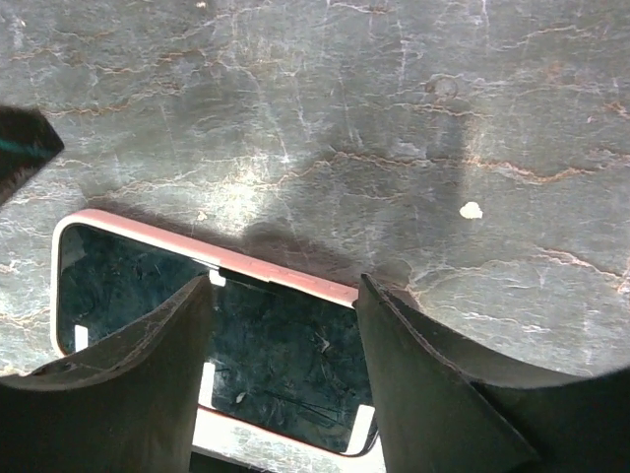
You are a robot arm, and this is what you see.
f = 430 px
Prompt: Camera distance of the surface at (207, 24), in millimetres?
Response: I'd say 138 millimetres.

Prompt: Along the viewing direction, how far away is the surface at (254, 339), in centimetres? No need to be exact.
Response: Roughly 17 centimetres from the viewpoint.

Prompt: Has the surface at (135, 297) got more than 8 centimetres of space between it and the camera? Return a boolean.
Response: true

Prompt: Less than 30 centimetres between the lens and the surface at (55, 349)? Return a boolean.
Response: true

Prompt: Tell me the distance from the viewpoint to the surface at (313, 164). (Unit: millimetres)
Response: It's 149 millimetres away.

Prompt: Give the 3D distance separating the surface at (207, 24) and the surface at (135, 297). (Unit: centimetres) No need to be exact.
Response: 11 centimetres or so.

